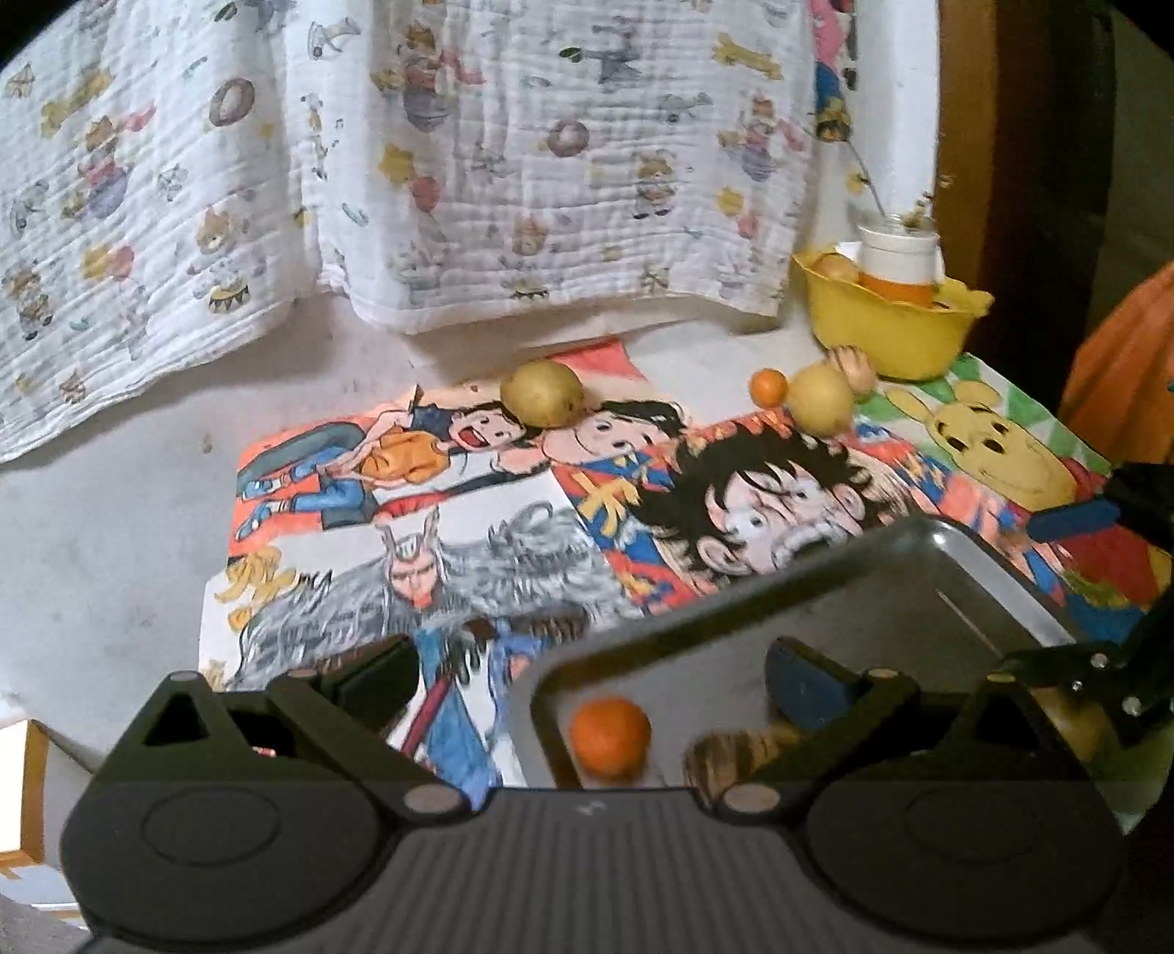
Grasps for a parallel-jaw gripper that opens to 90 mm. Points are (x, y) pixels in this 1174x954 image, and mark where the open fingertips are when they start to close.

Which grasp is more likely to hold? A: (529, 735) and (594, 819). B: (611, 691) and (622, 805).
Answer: B

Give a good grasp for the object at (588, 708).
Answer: [[550, 747], [672, 743]]

